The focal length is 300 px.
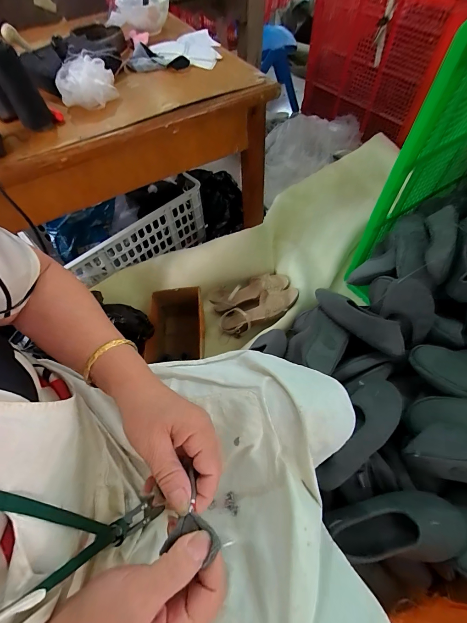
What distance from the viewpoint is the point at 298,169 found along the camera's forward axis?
4.058ft

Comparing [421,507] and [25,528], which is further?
[421,507]

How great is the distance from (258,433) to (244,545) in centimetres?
12.3

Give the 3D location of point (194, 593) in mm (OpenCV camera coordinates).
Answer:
(-27, 198, 207)

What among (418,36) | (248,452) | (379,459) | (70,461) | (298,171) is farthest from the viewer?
(418,36)

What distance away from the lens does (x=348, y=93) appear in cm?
141.4

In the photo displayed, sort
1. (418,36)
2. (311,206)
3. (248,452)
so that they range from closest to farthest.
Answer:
1. (248,452)
2. (311,206)
3. (418,36)

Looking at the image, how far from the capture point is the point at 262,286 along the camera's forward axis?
3.017 ft

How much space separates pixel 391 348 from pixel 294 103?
1.95m

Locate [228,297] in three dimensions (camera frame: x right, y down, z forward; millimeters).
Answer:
(-16, -45, 922)

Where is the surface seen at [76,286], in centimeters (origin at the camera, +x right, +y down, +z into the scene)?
(-18.0, -2.8, 33.8)

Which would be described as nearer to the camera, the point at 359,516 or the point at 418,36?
the point at 359,516

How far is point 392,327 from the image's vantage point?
0.61m

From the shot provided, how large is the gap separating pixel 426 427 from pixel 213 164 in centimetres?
99.3

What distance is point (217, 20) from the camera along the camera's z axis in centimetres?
100.2

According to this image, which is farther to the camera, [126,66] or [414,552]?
[126,66]

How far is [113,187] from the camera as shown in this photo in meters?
0.55

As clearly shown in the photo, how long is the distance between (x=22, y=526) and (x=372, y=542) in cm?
55.1

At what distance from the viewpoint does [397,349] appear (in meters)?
0.61

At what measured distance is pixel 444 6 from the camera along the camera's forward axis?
4.174ft

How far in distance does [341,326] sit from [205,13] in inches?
45.45

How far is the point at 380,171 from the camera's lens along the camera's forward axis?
112.8 cm

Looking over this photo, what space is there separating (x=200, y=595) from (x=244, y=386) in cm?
20.2
